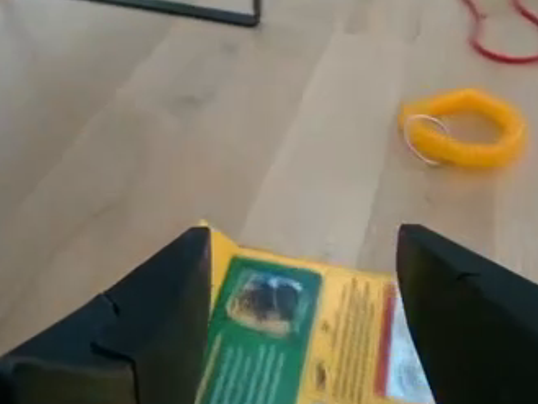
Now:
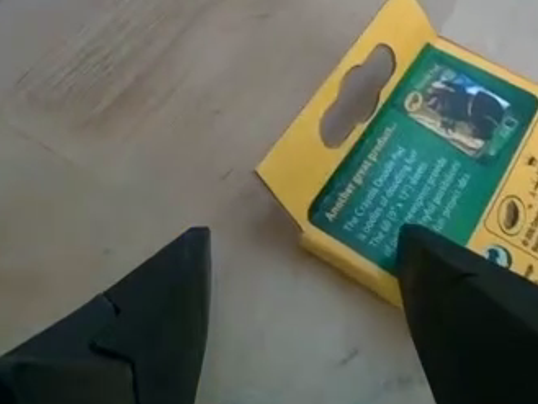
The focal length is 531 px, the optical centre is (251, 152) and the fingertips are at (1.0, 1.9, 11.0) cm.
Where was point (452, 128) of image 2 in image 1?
[264, 319]
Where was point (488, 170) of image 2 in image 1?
[296, 345]
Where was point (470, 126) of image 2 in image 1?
[277, 313]
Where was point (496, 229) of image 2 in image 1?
[311, 392]
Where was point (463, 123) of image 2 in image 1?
[271, 312]
